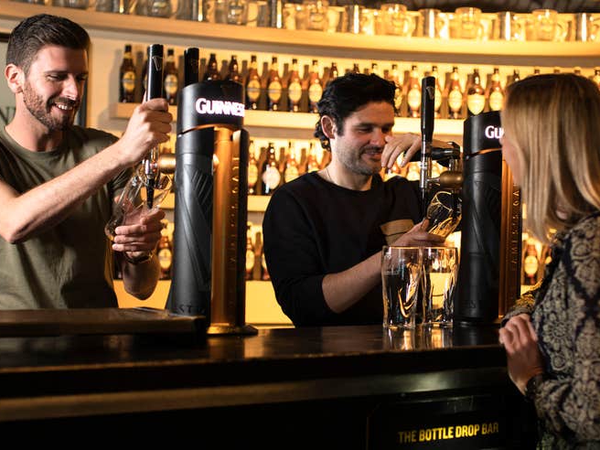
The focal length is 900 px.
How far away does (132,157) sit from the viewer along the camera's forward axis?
1.69 meters

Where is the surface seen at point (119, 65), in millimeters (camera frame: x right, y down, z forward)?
(-896, -792, 4456)

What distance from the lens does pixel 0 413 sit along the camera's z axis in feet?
3.77

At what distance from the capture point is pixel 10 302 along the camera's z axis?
2.12 m

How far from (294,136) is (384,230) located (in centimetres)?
225

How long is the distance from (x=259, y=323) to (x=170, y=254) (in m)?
0.62

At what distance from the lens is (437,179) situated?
2.13 metres

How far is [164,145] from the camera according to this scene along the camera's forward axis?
4.70 meters

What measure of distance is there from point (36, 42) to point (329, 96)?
89 centimetres

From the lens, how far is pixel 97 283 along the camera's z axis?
2.22 meters

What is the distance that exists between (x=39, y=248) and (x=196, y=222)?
612mm

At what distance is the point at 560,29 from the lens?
466 cm

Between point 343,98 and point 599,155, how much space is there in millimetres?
1346

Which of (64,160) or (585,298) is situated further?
(64,160)

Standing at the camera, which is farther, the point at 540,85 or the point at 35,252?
the point at 35,252

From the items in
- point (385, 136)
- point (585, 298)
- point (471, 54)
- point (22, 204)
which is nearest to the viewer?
point (585, 298)

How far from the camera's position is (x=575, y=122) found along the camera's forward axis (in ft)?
4.50

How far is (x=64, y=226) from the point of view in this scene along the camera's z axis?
7.19 feet

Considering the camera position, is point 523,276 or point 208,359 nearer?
point 208,359

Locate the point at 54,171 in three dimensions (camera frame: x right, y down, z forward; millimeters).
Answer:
(-610, -133, 2234)

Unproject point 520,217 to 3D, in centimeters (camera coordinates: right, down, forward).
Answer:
(52, -2, 211)

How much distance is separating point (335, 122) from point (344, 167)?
0.49 feet

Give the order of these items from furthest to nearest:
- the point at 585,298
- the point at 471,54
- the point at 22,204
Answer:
the point at 471,54
the point at 22,204
the point at 585,298
